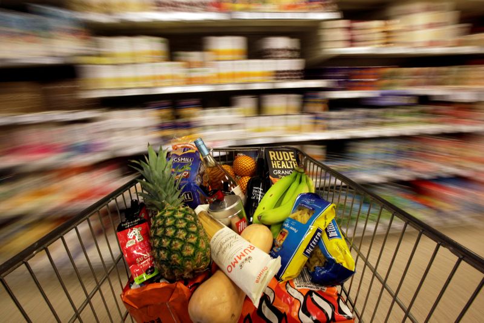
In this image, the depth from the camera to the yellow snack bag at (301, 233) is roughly 55.5 centimetres.
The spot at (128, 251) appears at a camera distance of 54.0 centimetres.
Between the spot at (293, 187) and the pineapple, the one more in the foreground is the pineapple.
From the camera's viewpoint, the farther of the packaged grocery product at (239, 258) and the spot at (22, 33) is the spot at (22, 33).
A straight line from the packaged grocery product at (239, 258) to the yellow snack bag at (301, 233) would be 15.7 centimetres long.
